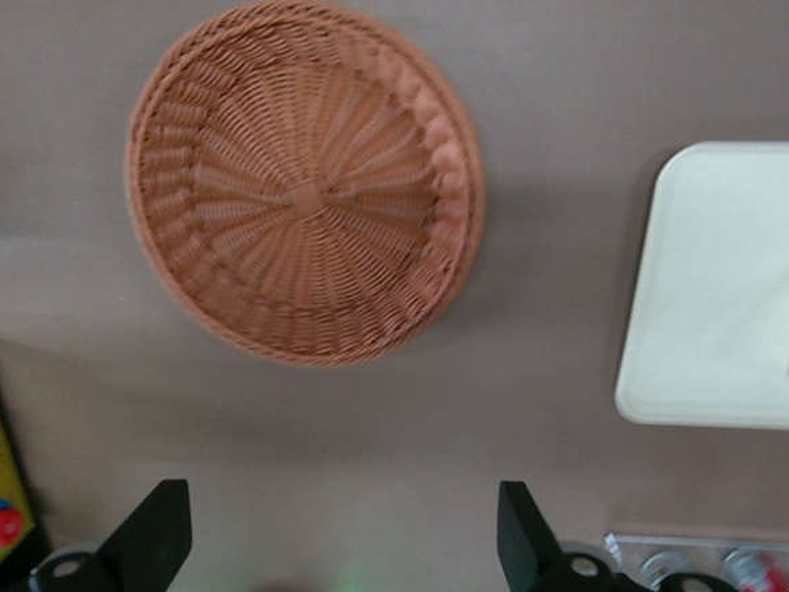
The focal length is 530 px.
Operator: Give the vertical distance between the gripper's pointing direction and the basket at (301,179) in the hand-mounted camera view.
A. down 12.4cm
B. up 12.4cm
Robot: B
Operator: Sideways adjustment for the basket?
A. right 6.0cm
B. left 6.0cm
Robot: B
Operator: What is the depth gap between the gripper fingertips and the basket, along the approach direction only?
A. 20.2cm
B. 31.5cm
C. 49.1cm
Robot: B
